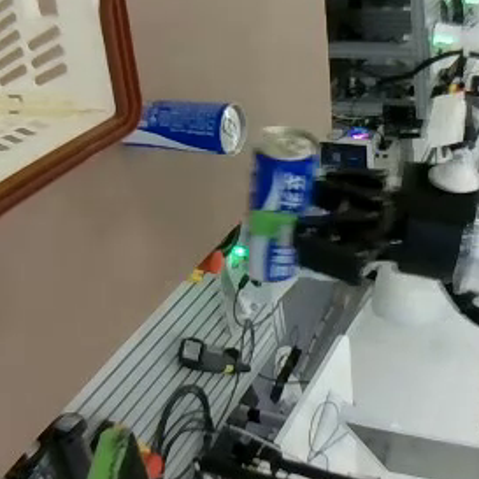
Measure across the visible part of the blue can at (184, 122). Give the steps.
True size ≈ 4.8 cm
Edges: (183, 149), (186, 102)
Size in pixels = √((186 - 183)² + (149 - 102)²) = 47 px
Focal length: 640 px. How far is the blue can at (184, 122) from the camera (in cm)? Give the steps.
Distance = focal length × true size / size in pixels = 640 × 4.8 / 47 = 65.4 cm
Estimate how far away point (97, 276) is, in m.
0.662
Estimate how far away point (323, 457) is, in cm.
149.6
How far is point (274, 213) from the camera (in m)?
0.514
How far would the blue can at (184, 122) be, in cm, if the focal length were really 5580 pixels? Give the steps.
Distance = focal length × true size / size in pixels = 5580 × 4.8 / 47 = 569.9 cm
